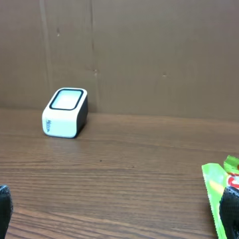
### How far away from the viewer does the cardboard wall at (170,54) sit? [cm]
Roughly 55.9 centimeters.

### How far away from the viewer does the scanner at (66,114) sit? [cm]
Roughly 50.6 centimeters.

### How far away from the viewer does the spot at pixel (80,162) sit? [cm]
Roughly 43.2 centimeters.

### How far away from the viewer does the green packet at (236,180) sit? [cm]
Roughly 30.7 centimeters.

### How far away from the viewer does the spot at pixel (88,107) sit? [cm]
Roughly 66.4 centimeters.

